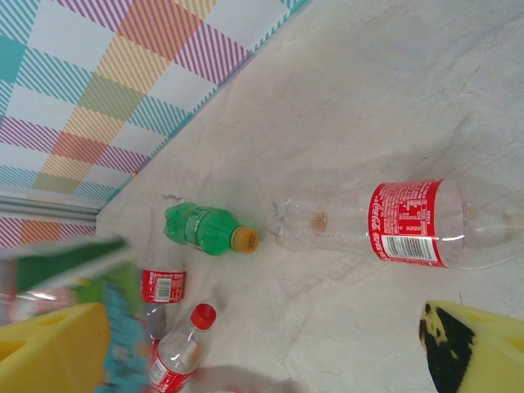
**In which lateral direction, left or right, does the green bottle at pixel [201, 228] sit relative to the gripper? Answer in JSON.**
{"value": "left"}

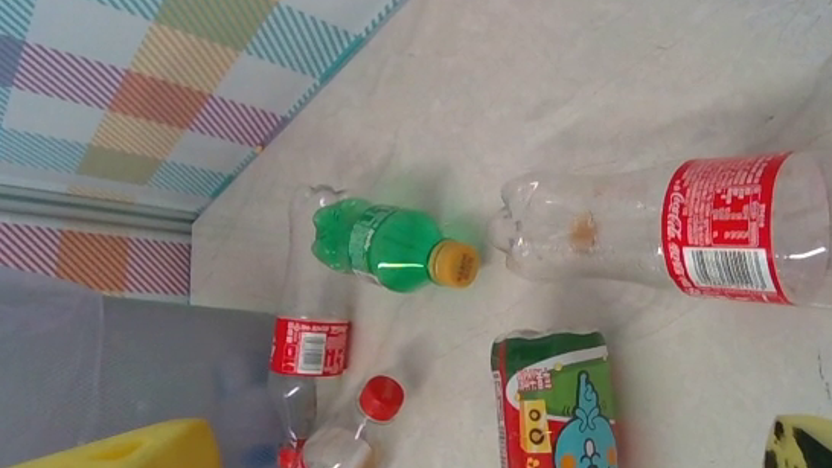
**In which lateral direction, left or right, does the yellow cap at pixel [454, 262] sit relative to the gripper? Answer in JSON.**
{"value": "left"}

